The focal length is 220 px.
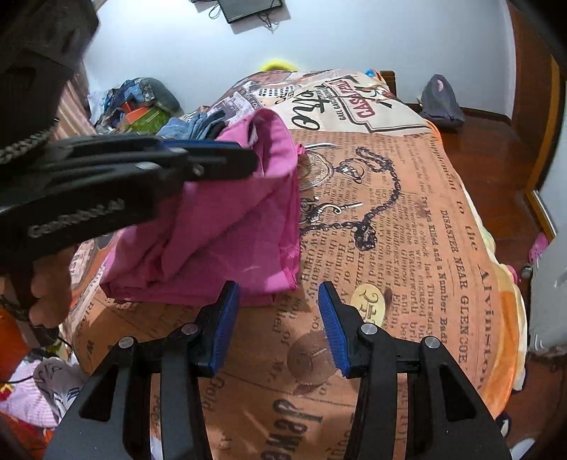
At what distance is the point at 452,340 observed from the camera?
0.12 metres

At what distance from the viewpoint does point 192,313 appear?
0.14 metres

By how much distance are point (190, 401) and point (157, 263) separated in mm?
106

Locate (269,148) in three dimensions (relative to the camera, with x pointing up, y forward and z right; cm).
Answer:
(7.7, 18.7, -0.7)

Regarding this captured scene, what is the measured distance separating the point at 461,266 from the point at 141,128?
6.256 ft

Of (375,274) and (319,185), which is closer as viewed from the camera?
(375,274)

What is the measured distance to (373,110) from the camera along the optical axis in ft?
1.19

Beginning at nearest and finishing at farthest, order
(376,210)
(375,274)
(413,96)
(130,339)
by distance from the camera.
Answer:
(130,339)
(375,274)
(376,210)
(413,96)

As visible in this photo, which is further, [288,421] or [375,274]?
[375,274]

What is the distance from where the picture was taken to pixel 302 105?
0.41m

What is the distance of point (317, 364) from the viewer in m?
0.12

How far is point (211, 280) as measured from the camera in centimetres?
14.1

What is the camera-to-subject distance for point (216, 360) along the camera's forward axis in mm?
65

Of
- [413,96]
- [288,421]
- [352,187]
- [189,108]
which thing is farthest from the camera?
[189,108]

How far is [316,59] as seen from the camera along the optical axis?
1.16 metres

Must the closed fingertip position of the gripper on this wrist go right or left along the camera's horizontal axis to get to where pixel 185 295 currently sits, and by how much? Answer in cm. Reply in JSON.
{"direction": "left", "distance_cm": 6.5}

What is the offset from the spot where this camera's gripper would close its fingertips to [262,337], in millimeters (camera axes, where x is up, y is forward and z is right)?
(-30, 1, -11)

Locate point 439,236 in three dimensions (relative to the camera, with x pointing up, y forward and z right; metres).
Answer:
(-0.002, 0.188, 0.174)

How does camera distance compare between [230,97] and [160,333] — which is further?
[230,97]

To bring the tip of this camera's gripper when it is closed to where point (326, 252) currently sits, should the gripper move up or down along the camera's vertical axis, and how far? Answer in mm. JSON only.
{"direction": "up", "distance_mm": 22}

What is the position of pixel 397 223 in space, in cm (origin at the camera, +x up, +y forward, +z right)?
(1.1, 20.7, 12.6)

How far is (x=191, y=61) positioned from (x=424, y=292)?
192.9 cm

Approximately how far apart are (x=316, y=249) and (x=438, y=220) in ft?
0.51

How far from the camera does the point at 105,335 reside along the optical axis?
130mm

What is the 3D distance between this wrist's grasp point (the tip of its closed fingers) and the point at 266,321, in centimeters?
2.5

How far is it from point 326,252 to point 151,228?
13.6 cm

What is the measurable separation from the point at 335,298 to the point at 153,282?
0.410 ft
